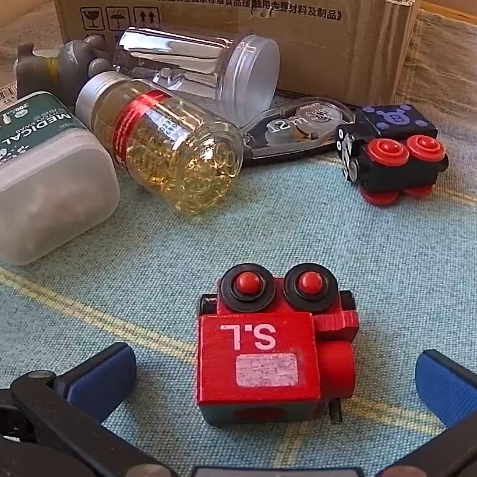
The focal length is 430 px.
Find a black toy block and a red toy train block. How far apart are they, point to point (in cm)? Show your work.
Black toy block: pixel (394, 158), depth ≈ 18.8 cm
Red toy train block: pixel (271, 357), depth ≈ 12.6 cm
Difference in the image plane ≈ 9.1 cm
Depth difference = 18.8 - 12.6 = 6.2 cm
Total distance = sqrt(difference in the image plane^2 + depth difference^2) = sqrt(9.1^2 + 6.2^2) = 11.0 cm
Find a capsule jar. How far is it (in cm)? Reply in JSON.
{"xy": [163, 141], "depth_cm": 17.2}
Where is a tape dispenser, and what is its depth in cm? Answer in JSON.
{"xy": [297, 123], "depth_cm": 23.0}
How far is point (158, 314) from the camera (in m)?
0.165
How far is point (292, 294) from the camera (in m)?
0.141
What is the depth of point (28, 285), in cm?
16.9
